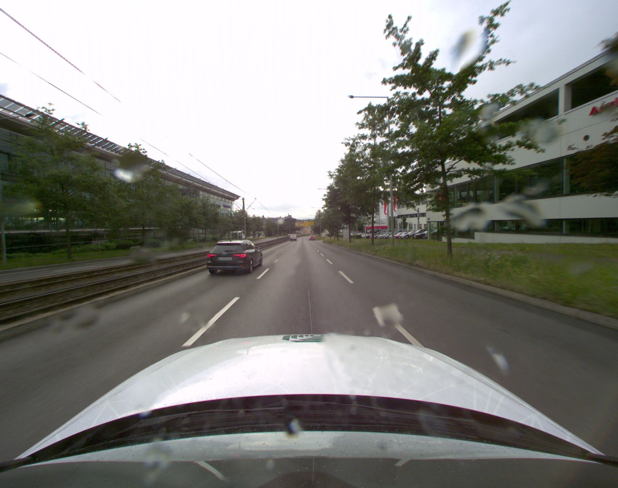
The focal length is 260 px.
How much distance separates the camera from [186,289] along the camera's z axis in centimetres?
772

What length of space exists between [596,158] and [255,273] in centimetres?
1495

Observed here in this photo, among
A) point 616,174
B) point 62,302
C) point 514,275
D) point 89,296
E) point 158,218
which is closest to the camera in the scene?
point 62,302

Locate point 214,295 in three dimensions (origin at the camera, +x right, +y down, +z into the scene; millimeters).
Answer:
(-2507, 1328, 6877)

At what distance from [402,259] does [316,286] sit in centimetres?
770

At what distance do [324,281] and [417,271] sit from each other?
14.5 feet

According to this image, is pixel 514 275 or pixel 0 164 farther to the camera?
pixel 0 164

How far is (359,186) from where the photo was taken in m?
21.1

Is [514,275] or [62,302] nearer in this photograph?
[62,302]

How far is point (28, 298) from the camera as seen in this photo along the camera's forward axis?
664 centimetres

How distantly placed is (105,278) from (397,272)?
1178 cm

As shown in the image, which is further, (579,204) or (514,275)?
(579,204)

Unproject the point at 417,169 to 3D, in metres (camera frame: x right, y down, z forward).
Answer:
(4.49, -3.06, 10.95)

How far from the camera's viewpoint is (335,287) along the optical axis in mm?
7782

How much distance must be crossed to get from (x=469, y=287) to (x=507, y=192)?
113ft

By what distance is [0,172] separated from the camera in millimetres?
18895

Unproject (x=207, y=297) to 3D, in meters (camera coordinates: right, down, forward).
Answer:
(-2.62, 1.36, 6.66)

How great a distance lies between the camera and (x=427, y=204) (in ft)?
40.3

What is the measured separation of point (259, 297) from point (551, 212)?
21745 mm

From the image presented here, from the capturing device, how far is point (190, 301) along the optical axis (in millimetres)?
6321

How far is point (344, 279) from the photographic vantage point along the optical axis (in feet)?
30.2

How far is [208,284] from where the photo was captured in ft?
27.7

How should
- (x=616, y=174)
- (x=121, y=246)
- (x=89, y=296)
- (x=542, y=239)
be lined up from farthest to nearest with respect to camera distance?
(x=121, y=246)
(x=542, y=239)
(x=616, y=174)
(x=89, y=296)
